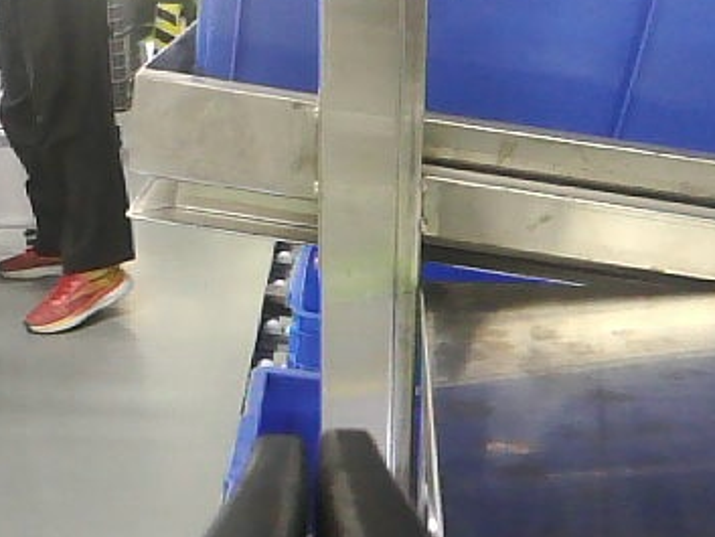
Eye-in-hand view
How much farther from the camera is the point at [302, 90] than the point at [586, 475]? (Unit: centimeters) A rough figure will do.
28
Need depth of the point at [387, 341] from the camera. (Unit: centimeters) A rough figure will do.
66
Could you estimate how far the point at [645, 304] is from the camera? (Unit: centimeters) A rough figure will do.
63
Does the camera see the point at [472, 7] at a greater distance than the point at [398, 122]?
Yep.
